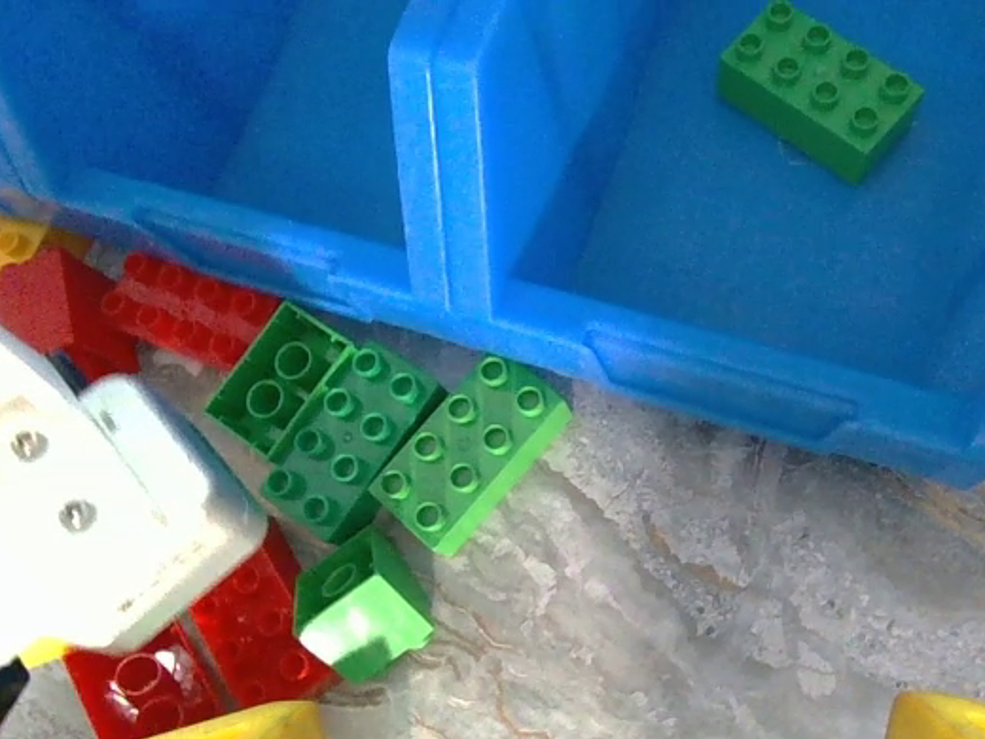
Query: Compared with the red lego located at (144, 692), is the green lego located at (792, 74) further right or left in the photo?
1: left
2: right
Result: 2: right
Query: is the green brick located at (358, 605) left or right of the red lego located at (144, 692) in this picture?
1: left
2: right
Result: 2: right
Query: Starting from the green brick located at (358, 605), which way in the image do you go to reach the green lego located at (792, 74): up or down?
1: down
2: up
Result: 2: up
Query: Should the red lego located at (144, 692) go down or up in the frame in order to reach the green lego located at (792, 74)?
1: down
2: up
Result: 2: up
